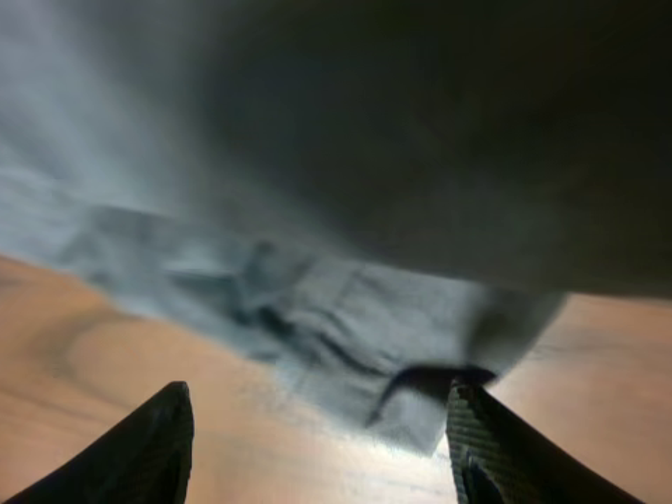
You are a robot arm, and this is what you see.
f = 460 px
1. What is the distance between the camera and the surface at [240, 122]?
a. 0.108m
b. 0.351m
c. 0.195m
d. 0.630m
a
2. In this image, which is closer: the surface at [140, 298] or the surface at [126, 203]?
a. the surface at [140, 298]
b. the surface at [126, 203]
b
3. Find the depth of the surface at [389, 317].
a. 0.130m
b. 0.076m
a
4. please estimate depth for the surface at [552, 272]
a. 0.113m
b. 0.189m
a
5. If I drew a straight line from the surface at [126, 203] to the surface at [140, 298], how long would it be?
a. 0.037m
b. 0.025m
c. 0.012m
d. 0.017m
a
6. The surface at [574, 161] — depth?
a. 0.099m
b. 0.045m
a
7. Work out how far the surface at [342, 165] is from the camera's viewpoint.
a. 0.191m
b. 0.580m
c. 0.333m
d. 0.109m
d
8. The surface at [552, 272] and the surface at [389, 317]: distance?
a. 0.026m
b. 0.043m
b
